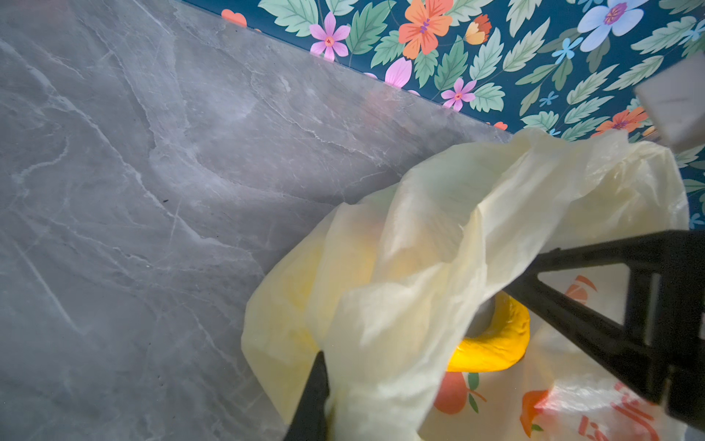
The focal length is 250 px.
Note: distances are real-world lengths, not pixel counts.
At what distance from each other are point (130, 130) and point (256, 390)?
0.213m

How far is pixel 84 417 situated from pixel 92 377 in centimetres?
1.7

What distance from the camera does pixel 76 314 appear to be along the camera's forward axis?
142 mm

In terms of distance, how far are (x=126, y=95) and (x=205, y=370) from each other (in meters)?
0.225

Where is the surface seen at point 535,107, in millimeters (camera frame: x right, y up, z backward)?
(377, 207, -473)

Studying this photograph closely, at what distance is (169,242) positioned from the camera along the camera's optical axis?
176mm

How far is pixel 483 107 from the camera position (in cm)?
46.6

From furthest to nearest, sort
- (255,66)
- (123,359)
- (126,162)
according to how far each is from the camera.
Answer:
(255,66) > (126,162) > (123,359)

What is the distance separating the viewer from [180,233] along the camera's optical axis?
182 mm

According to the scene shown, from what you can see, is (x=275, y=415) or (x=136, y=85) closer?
(x=275, y=415)

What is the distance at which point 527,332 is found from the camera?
0.207 metres

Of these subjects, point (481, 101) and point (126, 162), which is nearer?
point (126, 162)

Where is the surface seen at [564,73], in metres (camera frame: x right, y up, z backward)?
(0.385, 0.238, -0.419)

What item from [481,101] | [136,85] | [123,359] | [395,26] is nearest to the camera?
[123,359]

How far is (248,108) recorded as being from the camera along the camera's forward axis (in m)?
0.259

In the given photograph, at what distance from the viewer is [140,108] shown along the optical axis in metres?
0.215

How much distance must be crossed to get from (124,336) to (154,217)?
7.5 centimetres

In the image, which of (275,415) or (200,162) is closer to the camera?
(275,415)

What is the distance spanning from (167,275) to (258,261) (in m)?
0.059

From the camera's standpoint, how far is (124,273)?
0.520ft

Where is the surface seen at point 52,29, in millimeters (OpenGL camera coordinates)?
(-255, 161, -217)

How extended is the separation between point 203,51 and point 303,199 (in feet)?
0.657

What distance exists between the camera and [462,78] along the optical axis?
1.380ft
